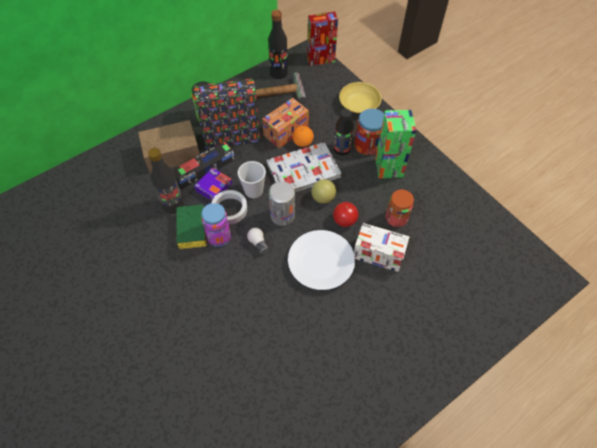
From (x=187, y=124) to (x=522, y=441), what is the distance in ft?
5.49

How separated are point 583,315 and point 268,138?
1598 mm

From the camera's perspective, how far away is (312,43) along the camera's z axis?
1.71 meters

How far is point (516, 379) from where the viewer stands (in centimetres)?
213.2

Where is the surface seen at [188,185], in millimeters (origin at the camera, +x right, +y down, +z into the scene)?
(-313, -111, 1528)

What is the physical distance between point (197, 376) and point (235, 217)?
0.43 m

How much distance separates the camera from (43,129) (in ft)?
5.66

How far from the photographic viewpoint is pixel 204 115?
1477mm

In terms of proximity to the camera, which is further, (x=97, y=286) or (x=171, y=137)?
(x=171, y=137)

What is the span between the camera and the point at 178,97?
199.2 centimetres

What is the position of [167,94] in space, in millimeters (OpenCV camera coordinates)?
(-478, -471, 1948)

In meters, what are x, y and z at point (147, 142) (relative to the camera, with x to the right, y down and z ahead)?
(-0.429, -0.232, 1.520)

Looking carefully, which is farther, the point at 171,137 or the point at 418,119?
the point at 418,119

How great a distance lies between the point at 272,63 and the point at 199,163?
434mm

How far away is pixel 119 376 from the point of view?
1.25 metres

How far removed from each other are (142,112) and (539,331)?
5.962 ft

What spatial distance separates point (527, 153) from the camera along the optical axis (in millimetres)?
2731

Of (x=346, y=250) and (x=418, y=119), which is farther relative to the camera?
(x=418, y=119)

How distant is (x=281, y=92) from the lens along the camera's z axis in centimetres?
170.1

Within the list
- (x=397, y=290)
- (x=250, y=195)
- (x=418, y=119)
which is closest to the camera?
(x=397, y=290)

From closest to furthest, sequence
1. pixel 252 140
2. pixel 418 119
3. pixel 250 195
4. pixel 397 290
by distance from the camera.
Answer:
pixel 397 290
pixel 250 195
pixel 252 140
pixel 418 119

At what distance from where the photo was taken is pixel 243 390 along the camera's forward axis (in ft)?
4.03

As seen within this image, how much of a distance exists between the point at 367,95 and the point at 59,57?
0.94 meters
